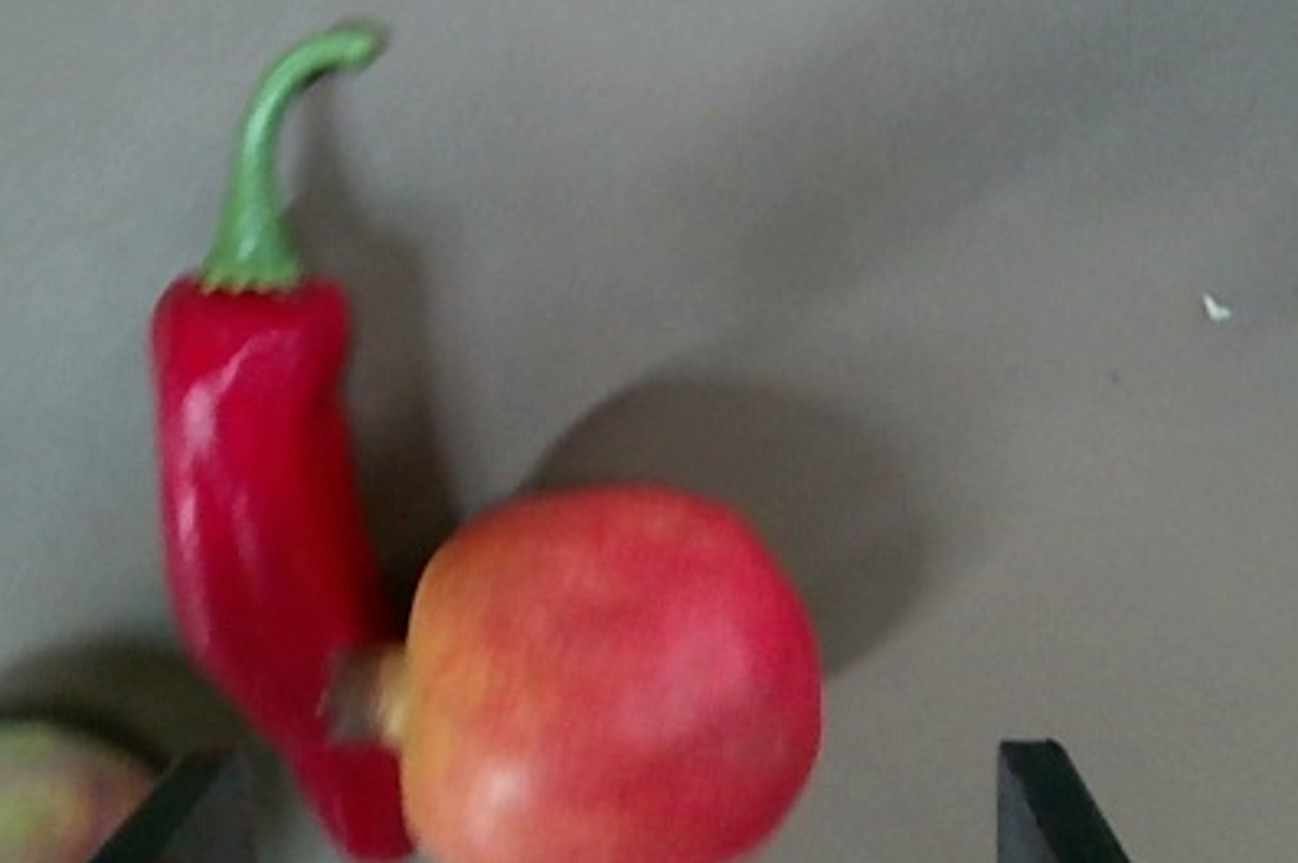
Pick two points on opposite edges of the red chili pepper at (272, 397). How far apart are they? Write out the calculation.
Real size: about 12.8 cm
Endpoints: (261, 76), (286, 749)
Size in the image = sqrt((286 - 261)^2 + (749 - 76)^2) = 673 px
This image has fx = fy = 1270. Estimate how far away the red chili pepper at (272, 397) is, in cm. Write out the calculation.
Depth = focal length * real size / size in the image = 1270 * 12.8 / 673 = 24.2 cm
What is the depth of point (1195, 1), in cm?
23.0
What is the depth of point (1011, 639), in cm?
27.1
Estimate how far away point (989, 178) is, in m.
0.241
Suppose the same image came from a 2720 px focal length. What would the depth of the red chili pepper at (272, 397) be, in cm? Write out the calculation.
Depth = focal length * real size / size in the image = 2720 * 12.8 / 673 = 51.7 cm
